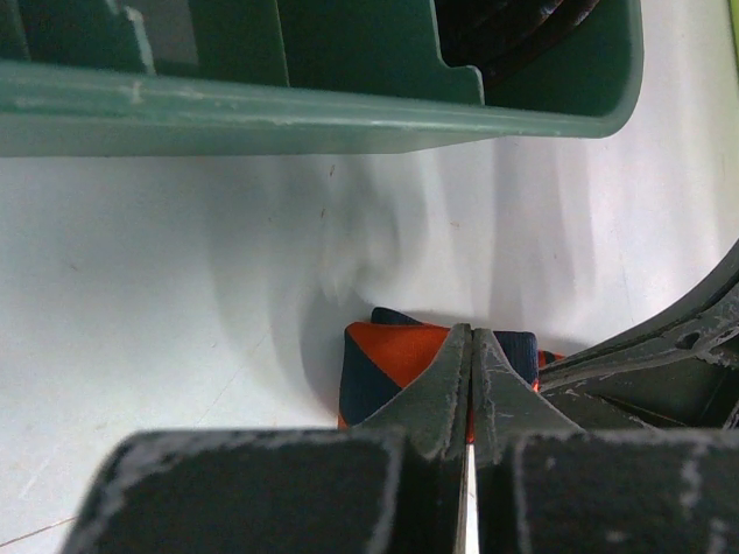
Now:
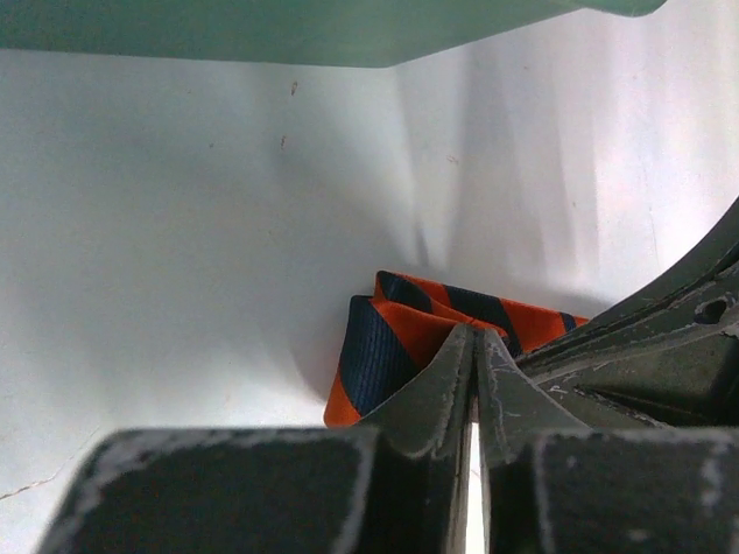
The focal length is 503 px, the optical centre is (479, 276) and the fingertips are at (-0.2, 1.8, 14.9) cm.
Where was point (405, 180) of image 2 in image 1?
[414, 241]
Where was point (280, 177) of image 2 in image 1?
[316, 241]
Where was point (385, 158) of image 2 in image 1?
[399, 224]
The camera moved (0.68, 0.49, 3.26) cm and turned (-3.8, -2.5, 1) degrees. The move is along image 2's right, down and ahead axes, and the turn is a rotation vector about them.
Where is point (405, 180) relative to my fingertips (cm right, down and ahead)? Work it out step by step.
Match in image 1: (414, 241)
Lens distortion: small
With the camera's turn undone = (414, 241) rotated by (3.8, 2.5, -1) degrees = (435, 208)
Disparity in x = 435 - 405 = 30 px
Pixels from centre = 435 - 479 = -44 px
Depth = (focal length * move right - pixels from centre * move ahead) / disparity = (503 * 0.68 - (-44) * 3.26) / 30 = (342.04 - (-143.44)) / 30 = 485.48 / 30 = 16.2 cm
Right of the camera = (x - centre x) * depth / focal length = (405 - 479) * 16.2 / 503 = -2.4 cm
Down from the camera = (y - centre y) * depth / focal length = (180 - 276) * 16.2 / 503 = -3.1 cm
From the fingertips = (right, down, depth) - fingertips = (-2.4, -3.1, 16.2) - (-0.2, 1.8, 14.9) = (-2.2, -4.9, 1.3) cm
If I closed now, would that point be between the fingertips? no
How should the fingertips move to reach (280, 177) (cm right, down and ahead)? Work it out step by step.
Match in image 1: (316, 241)
Lens distortion: small
With the camera's turn undone = (316, 241) rotated by (3.8, 2.5, -1) degrees = (338, 211)
Disparity in x = 338 - 280 = 58 px
Pixels from centre = 338 - 479 = -141 px
Depth = (focal length * move right - pixels from centre * move ahead) / disparity = (503 * 0.68 - (-141) * 3.26) / 58 = (342.04 - (-459.66)) / 58 = 801.7 / 58 = 13.8 cm
Right of the camera = (x - centre x) * depth / focal length = (280 - 479) * 13.8 / 503 = -5.5 cm
Down from the camera = (y - centre y) * depth / focal length = (177 - 276) * 13.8 / 503 = -2.7 cm
From the fingertips = (right, down, depth) - fingertips = (-5.5, -2.7, 13.8) - (-0.2, 1.8, 14.9) = (-5.3, -4.5, -1.1) cm
If I closed now, would that point be between the fingertips? no
